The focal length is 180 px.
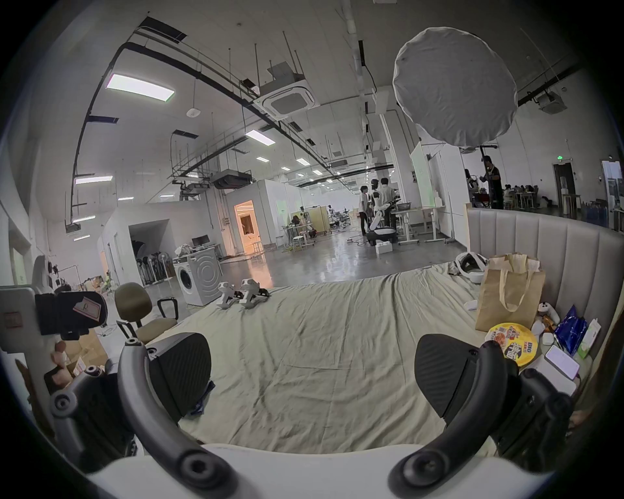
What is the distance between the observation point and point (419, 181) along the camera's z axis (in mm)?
3870

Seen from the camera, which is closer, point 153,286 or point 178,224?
point 153,286

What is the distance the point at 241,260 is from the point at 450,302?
264.93 inches

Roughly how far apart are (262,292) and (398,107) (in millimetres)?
7129

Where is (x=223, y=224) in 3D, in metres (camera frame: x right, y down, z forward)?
(-3.911, -1.138, 7.570)

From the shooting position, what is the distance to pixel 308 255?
497.2 centimetres

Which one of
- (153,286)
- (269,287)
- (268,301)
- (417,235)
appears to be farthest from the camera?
(153,286)

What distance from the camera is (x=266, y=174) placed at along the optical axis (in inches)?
303.60

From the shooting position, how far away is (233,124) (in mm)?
5316

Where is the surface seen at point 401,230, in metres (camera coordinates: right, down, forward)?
(2.346, -0.503, 4.489)

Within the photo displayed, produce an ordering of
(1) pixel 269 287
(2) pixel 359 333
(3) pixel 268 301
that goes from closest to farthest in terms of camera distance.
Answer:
1. (2) pixel 359 333
2. (3) pixel 268 301
3. (1) pixel 269 287

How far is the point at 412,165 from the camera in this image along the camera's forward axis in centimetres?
506.1

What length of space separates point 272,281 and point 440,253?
10.013 feet

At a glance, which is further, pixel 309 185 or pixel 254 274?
pixel 309 185

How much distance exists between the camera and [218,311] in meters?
1.139

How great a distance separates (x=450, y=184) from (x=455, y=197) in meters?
0.269

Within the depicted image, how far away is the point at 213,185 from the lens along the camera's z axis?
718.5 centimetres

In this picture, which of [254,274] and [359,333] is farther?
[254,274]

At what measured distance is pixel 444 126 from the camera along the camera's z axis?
32.32 inches

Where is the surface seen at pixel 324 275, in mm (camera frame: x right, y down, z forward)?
(217, 443, 3158)

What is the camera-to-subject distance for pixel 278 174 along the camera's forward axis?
774.8cm

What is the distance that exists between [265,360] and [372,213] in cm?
478.3

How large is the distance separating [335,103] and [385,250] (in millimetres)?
5763
